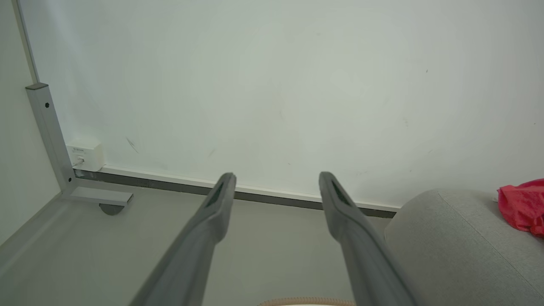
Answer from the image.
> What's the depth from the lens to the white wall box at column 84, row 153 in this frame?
64.3 cm
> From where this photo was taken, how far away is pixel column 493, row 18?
54.0 cm
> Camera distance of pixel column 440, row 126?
71.4 cm
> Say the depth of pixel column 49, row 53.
53.4 cm
